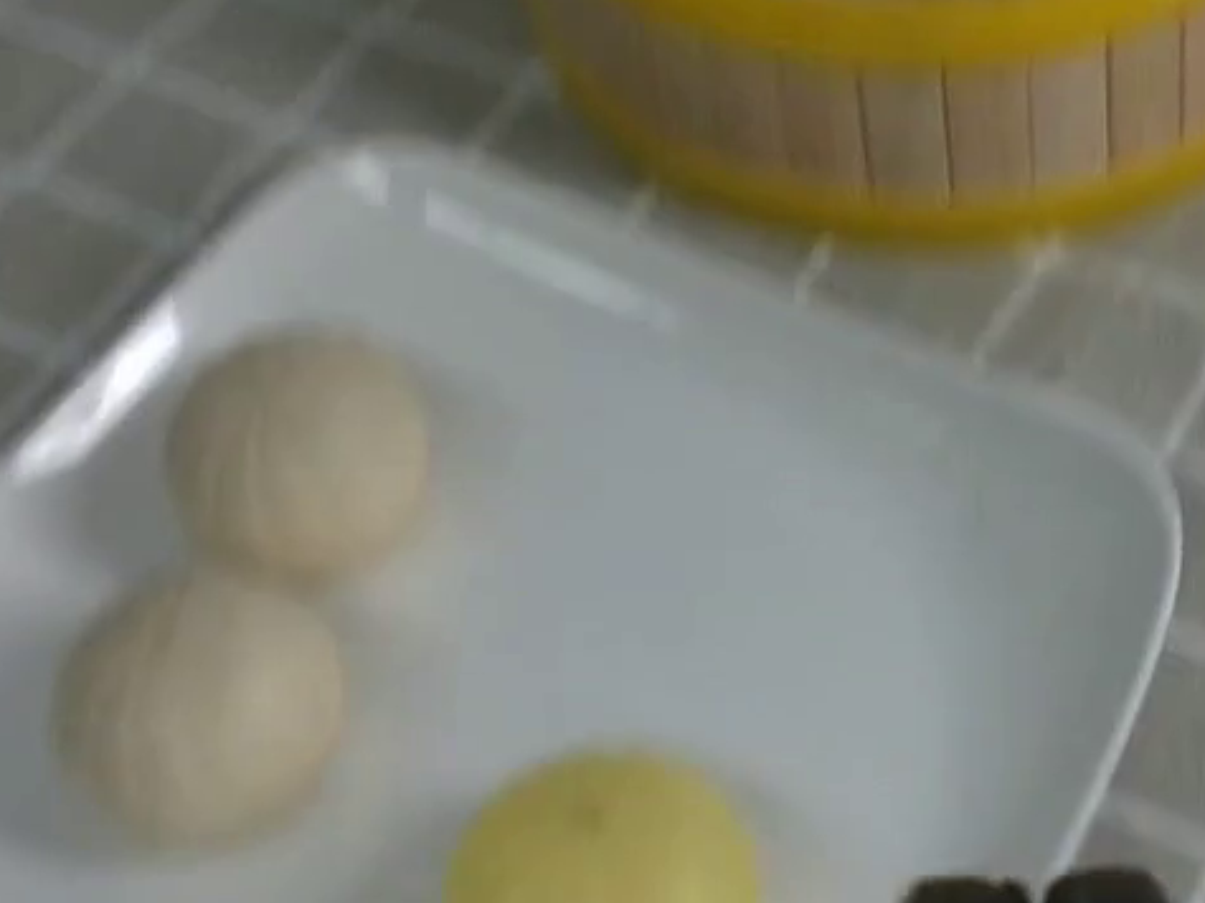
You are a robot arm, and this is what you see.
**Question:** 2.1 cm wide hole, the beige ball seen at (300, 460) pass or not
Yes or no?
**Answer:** No

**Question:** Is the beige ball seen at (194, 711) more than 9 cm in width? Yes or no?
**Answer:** No

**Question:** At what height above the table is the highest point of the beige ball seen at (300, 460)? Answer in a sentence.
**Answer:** Its top is 5.6 cm up.

